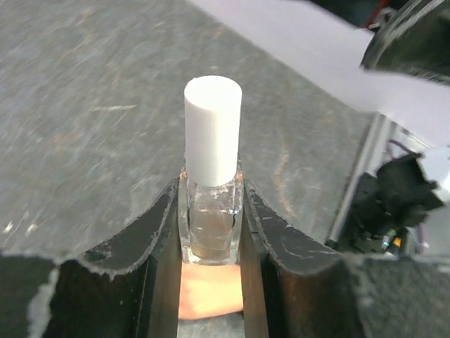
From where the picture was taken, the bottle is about 11.0 centimetres away.
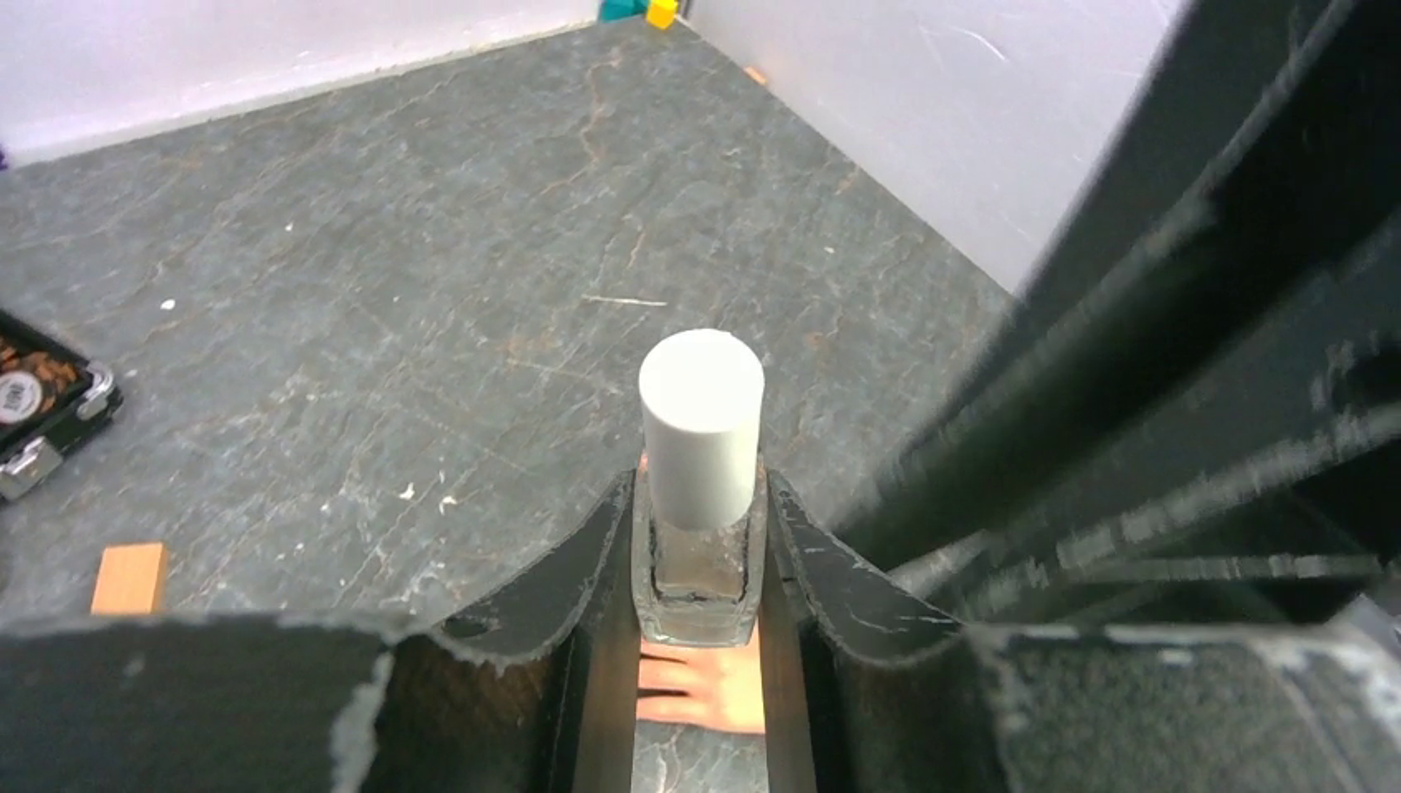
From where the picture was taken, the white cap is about 8.8 centimetres away.
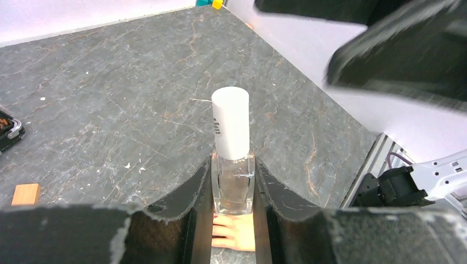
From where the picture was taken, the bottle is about 11.1 centimetres away.
